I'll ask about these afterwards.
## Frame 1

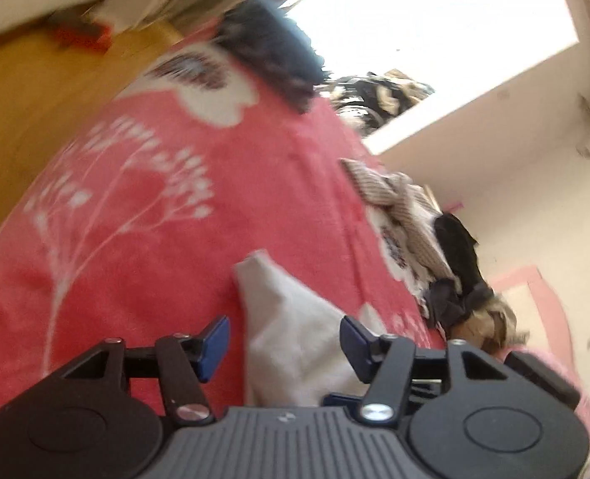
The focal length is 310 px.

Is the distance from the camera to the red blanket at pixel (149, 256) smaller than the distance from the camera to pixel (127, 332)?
no
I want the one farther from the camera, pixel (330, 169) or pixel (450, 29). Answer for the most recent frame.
pixel (450, 29)
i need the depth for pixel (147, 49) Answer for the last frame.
around 115 centimetres
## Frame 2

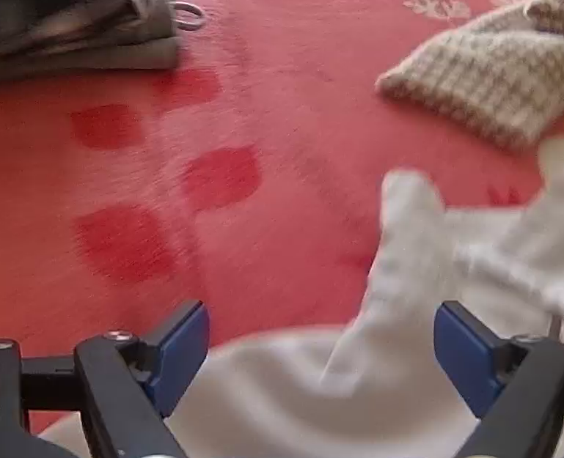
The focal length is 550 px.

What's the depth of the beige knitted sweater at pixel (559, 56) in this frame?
around 39 centimetres
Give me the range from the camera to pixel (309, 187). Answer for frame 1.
around 47 centimetres
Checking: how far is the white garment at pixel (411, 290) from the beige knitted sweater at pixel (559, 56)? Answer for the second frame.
around 29 centimetres
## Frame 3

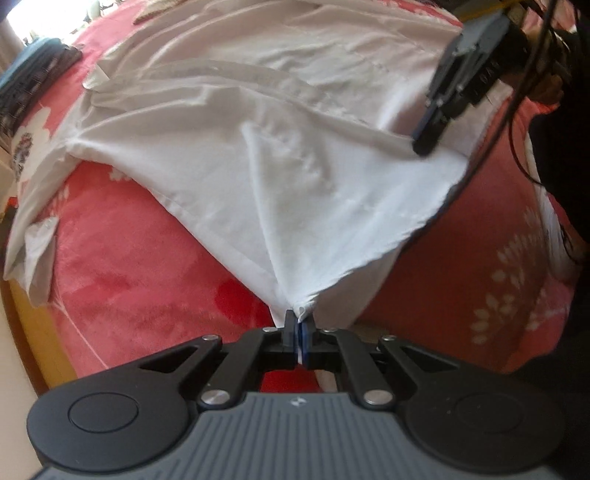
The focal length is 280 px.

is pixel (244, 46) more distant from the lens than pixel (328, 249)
yes
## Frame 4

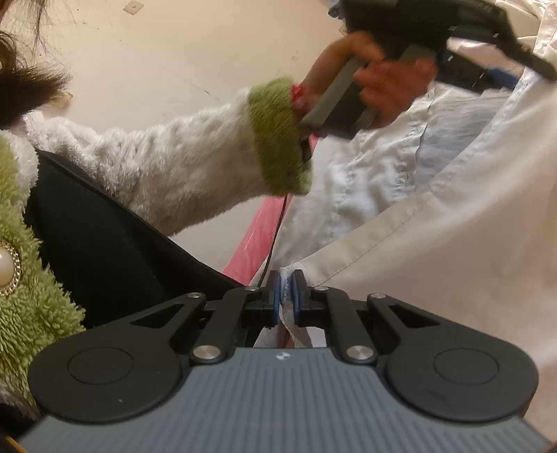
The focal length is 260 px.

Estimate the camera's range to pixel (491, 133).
around 16 centimetres
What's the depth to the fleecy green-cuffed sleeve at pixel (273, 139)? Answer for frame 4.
around 24 centimetres
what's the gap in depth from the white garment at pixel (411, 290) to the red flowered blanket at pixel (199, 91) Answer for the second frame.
around 12 centimetres
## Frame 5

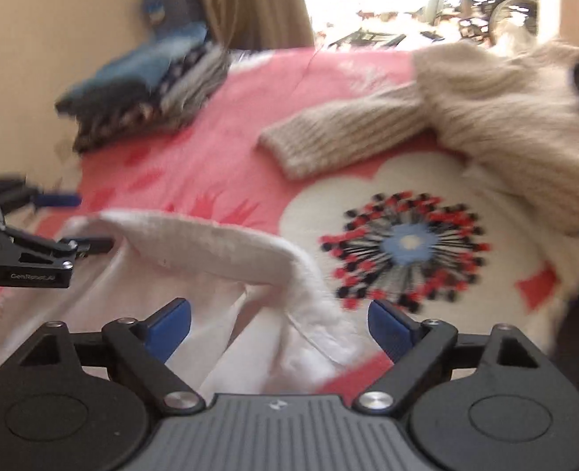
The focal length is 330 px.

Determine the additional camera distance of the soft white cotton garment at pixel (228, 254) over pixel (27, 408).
around 19 centimetres
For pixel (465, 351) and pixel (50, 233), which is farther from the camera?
pixel (50, 233)
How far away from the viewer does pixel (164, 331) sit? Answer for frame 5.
around 11 centimetres
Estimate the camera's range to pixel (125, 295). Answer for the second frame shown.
around 23 centimetres
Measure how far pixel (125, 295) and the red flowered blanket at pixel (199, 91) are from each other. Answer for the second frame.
around 17 centimetres
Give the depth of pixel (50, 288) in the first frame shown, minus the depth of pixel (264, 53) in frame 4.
-100 centimetres
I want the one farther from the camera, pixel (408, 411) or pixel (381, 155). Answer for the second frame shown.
pixel (381, 155)
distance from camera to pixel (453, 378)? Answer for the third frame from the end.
around 6 centimetres
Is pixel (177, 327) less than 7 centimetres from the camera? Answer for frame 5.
no
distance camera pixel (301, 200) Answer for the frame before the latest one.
around 41 centimetres
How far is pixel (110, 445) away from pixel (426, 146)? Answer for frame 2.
around 30 centimetres
